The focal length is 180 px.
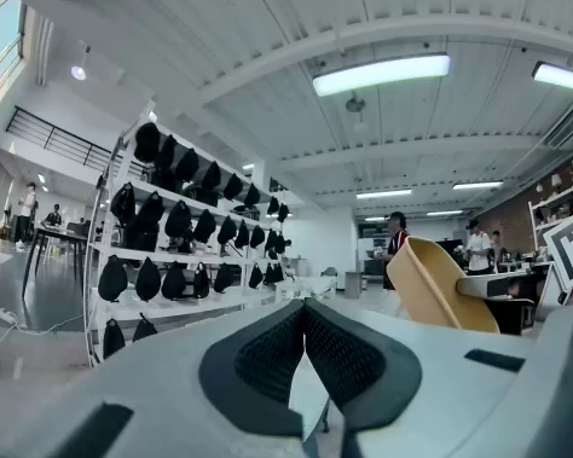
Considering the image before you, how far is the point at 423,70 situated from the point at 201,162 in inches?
78.84

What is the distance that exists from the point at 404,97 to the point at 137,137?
2.573 metres

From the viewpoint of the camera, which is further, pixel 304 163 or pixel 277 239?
pixel 304 163

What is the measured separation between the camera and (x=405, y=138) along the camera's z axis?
2300 mm

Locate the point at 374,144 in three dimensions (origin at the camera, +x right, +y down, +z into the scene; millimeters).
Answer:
(1416, -1354, 2576)

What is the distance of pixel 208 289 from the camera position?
4.489 ft

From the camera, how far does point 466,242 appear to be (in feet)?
14.737

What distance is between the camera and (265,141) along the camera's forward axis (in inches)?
109.66

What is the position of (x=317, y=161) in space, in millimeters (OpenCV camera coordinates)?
(539, -1187, 3037)

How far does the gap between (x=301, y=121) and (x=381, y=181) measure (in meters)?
2.643

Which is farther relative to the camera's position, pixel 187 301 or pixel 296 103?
pixel 296 103

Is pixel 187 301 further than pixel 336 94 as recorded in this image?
No

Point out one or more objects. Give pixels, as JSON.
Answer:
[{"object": "container", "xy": [435, 283]}]

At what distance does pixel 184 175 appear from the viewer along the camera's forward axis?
1.201 meters

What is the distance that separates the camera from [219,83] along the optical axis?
1.553m

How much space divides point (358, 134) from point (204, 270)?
2642 millimetres

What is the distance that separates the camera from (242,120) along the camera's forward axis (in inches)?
89.48

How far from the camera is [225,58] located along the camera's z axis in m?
1.326
